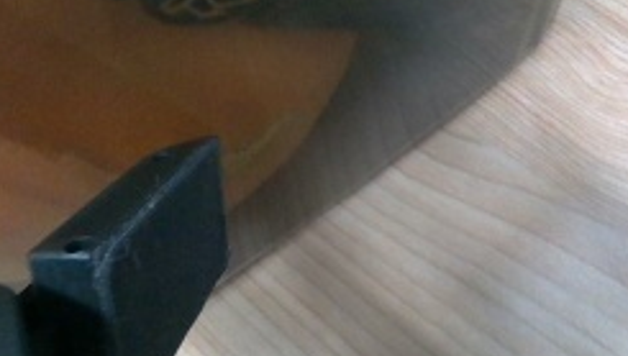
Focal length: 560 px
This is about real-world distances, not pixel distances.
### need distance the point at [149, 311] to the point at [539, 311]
Straight line: 3.8 inches.

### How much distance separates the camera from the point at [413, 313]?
5.5 inches or so.

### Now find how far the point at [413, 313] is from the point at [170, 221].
It's about 3.1 inches.

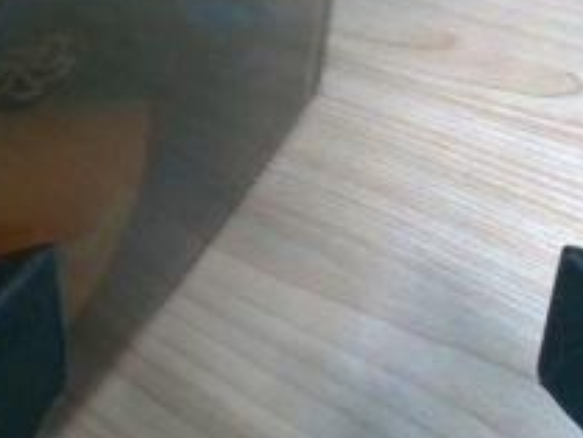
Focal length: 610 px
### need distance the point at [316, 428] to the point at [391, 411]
Straight line: 0.7 inches.

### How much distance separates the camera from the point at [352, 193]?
6.9 inches or so.

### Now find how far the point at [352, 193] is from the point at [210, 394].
It's about 2.7 inches.

